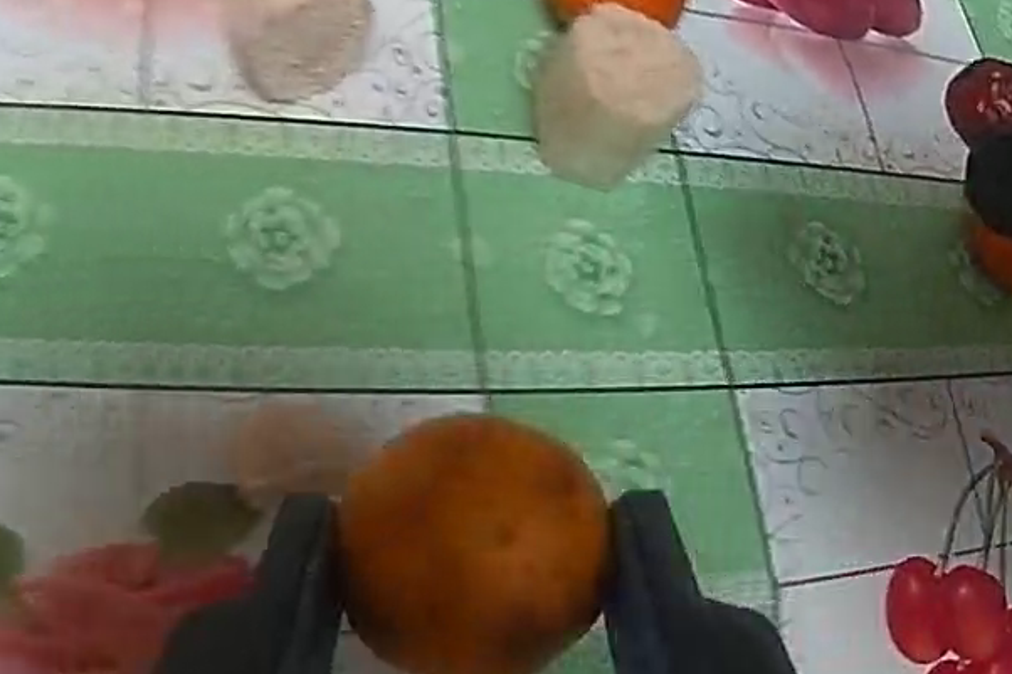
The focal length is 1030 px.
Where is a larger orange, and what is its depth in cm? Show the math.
Position in the image: (478, 535)
Endpoints: (340, 551), (607, 551)
Apparent size = 607 - 340 = 267 px
Actual size ≈ 2.9 cm
Depth = focal length · actual size / apparent size = 1030 · 2.9 / 267 = 11.2 cm
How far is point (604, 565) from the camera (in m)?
0.110
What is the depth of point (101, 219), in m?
0.194
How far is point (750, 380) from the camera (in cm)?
22.6
